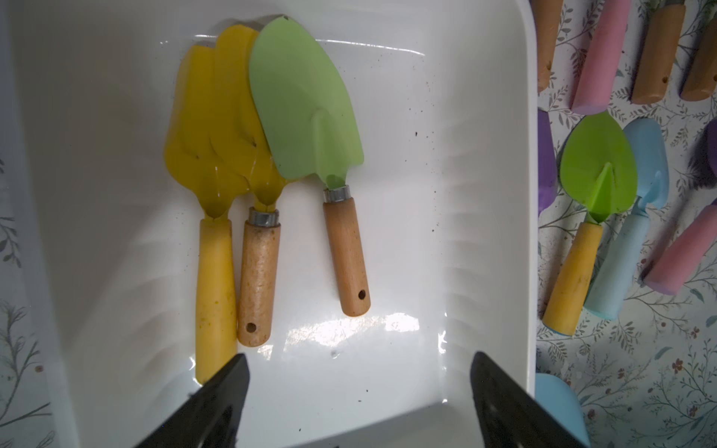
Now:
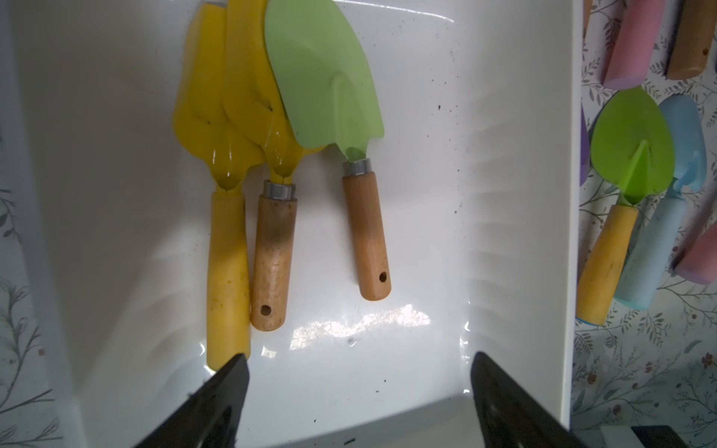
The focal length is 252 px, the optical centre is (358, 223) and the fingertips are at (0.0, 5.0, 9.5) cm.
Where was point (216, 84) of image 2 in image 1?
[204, 122]
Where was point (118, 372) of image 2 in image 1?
[111, 389]
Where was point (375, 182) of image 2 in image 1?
[353, 207]
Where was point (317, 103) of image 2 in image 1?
[298, 137]
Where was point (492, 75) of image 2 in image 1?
[463, 104]
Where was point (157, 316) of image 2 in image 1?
[149, 333]
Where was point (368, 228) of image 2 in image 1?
[347, 250]
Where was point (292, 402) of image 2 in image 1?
[278, 412]
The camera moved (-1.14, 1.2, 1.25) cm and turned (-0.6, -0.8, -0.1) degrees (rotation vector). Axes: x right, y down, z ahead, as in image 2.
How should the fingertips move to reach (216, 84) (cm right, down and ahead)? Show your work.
Same point in image 1: (204, 122)
Lens distortion: small
Corrected for the turn = (204, 122) rotated by (0.6, 0.8, 0.1) degrees = (208, 120)
Parallax in y = 120 − 84 = 36 px
Pixels from centre = 120 − 223 = -103 px
Depth = (focal length × move down − pixels from centre × move ahead) / parallax = (252 × 1.2 − (-103) × 1.25) / 36 = (302.4 − (-128.75)) / 36 = 431.15 / 36 = 12.0 cm
Right of the camera ≈ -6.8 cm
Down from the camera ≈ -6.2 cm
From the fingertips = (right, down, depth) − fingertips = (-6.8, -6.2, 12.0) − (0.0, 5.0, 9.5) = (-6.8, -11.2, 2.5) cm
Between the fingers? no
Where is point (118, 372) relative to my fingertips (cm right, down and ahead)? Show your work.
Same point in image 1: (111, 389)
Lens distortion: small, but non-square pixels can throw off triangulation
Estimated depth ≈ 11.5 cm
Right of the camera ≈ -11.0 cm
Down from the camera ≈ 6.4 cm
From the fingertips = (right, down, depth) − fingertips = (-11.0, 6.4, 11.5) − (0.0, 5.0, 9.5) = (-11.0, 1.4, 2.0) cm
Between the fingers? no
